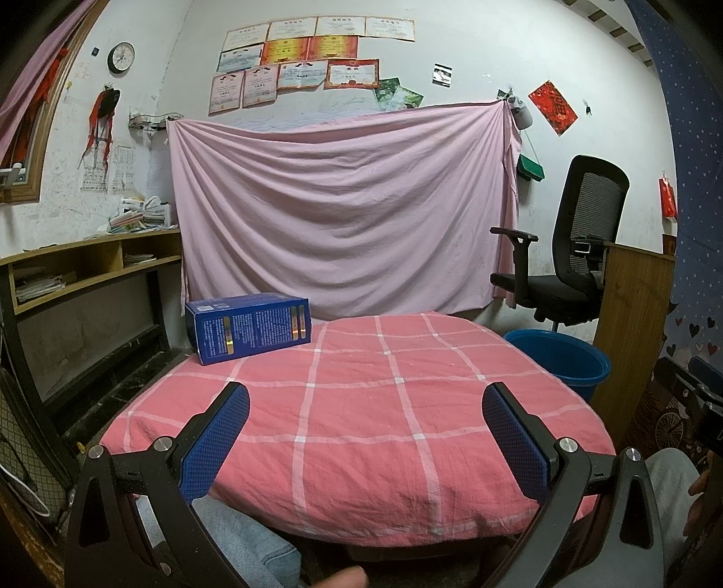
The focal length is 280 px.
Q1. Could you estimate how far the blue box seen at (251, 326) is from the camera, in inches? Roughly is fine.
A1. 15 inches.

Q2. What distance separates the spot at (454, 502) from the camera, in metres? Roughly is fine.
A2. 0.15 metres.

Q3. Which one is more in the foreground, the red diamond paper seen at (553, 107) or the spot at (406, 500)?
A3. The spot at (406, 500).

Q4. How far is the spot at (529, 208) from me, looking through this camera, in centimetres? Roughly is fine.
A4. 125 centimetres.

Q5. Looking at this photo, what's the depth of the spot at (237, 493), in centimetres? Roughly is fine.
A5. 17 centimetres.

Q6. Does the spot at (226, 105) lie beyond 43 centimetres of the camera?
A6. Yes.

